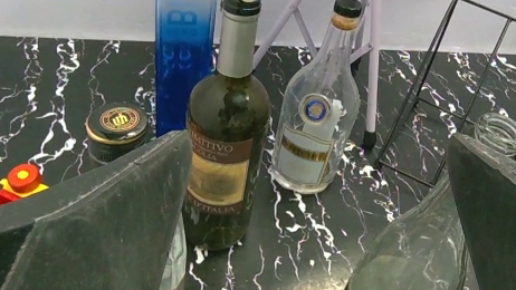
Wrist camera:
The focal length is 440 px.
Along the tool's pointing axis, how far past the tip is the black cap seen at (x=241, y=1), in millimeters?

175 millimeters

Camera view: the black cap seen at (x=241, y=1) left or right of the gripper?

left

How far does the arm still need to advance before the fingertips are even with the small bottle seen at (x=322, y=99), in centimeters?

21.5 centimeters

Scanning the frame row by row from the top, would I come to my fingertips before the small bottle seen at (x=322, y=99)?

no

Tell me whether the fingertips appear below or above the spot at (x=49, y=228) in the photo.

above

